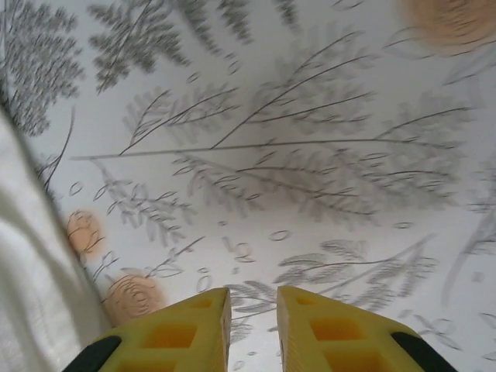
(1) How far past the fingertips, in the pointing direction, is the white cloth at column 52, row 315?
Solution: Around 4 centimetres to go.
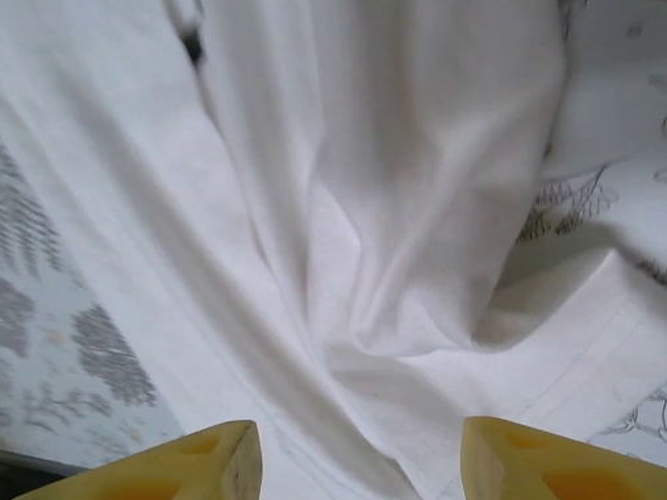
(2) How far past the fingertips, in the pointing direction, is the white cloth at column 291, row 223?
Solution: Around 10 centimetres to go.
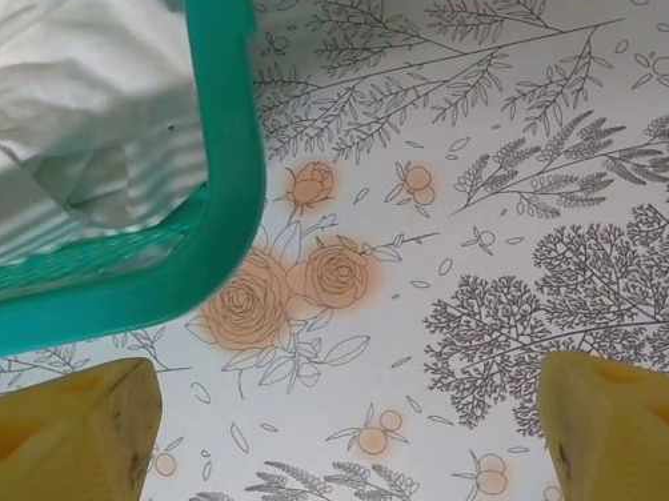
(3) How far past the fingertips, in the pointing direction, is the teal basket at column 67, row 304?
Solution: Around 3 centimetres to go.
